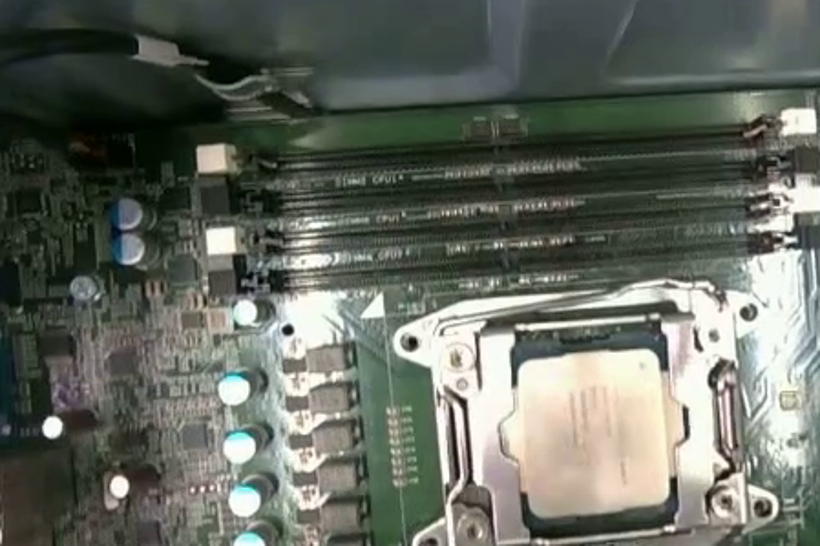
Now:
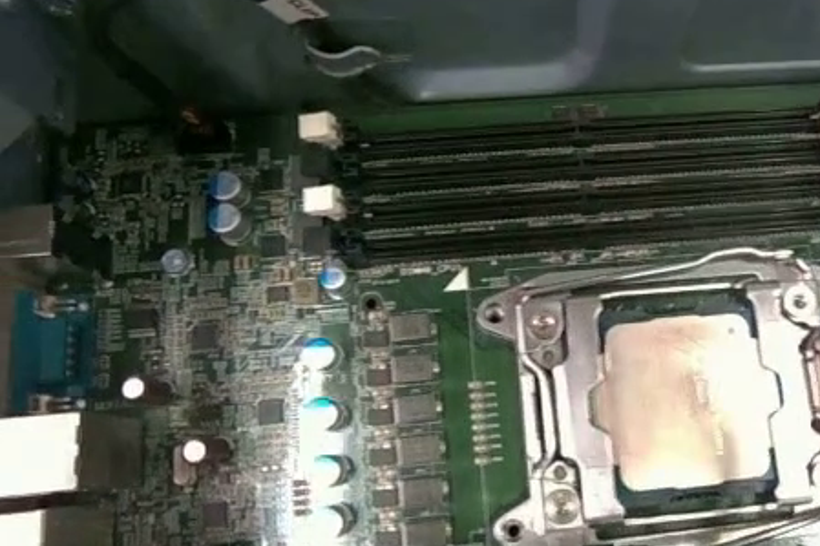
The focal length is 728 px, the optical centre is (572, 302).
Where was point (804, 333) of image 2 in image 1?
[716, 365]
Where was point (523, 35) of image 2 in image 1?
[432, 58]
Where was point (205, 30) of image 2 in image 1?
[77, 73]
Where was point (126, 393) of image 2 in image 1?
[47, 432]
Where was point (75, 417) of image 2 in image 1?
out of view
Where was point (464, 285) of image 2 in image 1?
[381, 312]
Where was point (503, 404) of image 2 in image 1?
[419, 429]
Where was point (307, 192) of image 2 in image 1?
[209, 233]
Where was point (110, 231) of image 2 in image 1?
[13, 254]
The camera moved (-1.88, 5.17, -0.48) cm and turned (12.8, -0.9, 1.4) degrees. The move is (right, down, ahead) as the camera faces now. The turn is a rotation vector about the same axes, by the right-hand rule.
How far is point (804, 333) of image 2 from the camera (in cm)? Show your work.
Match in image 1: (716, 365)
Lens distortion: small
With the camera's turn undone = (716, 365) rotated by (-12.8, 0.9, -1.4) degrees = (738, 532)
Disparity in y = 532 − 333 = 199 px
Pixels from centre = 532 − 302 = 230 px
Depth = (focal length × move down − pixels from centre × move ahead) ÷ disparity = (728 × 5.17 − 230 × (-0.48)) ÷ 199 = (3763.76 − (-110.4)) ÷ 199 = 3874.16 ÷ 199 = 19.5 cm
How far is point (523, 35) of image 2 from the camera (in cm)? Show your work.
Match in image 1: (432, 58)
Lens distortion: small
With the camera's turn undone = (432, 58) rotated by (-12.8, 0.9, -1.4) degrees = (446, 232)
Disparity in y = 232 − 35 = 197 px
Pixels from centre = 232 − 302 = -70 px
Depth = (focal length × move down − pixels from centre × move ahead) ÷ disparity = (728 × 5.17 − (-70) × (-0.48)) ÷ 197 = (3763.76 − 33.6) ÷ 197 = 3730.16 ÷ 197 = 18.9 cm
